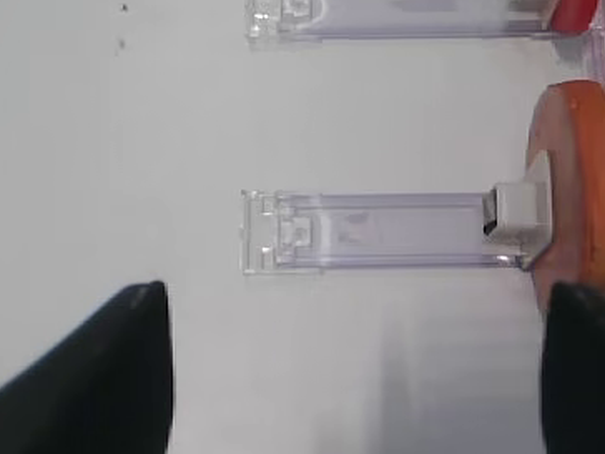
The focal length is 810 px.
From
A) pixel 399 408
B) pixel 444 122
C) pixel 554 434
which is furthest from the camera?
pixel 444 122

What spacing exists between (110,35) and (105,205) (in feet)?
0.280

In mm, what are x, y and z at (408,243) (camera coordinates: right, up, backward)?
(48, -8, -368)

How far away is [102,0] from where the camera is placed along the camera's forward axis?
1.319 ft

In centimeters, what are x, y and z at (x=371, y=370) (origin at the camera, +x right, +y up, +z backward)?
(3.0, -6.0, -35.7)

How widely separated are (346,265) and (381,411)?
63 millimetres

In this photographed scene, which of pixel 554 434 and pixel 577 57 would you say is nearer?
pixel 554 434

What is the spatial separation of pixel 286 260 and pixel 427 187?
0.238ft

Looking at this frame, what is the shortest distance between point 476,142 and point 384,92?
0.163 feet

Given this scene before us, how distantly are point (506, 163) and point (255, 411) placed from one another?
156 mm

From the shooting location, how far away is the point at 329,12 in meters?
0.394

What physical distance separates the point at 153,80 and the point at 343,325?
0.482 feet

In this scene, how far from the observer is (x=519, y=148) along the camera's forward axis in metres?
0.375

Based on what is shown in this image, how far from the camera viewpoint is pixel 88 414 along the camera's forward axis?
0.092 meters

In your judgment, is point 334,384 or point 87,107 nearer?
point 334,384

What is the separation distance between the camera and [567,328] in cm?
10.5

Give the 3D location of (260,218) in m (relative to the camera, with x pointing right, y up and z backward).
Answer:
(-0.019, 0.004, -0.374)

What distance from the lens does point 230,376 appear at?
1.180 feet

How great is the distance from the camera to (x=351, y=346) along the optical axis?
360mm

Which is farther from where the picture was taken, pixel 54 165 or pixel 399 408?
pixel 54 165

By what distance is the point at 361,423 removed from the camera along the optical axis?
0.353 metres

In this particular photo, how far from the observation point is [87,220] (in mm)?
378

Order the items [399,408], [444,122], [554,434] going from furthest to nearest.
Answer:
1. [444,122]
2. [399,408]
3. [554,434]
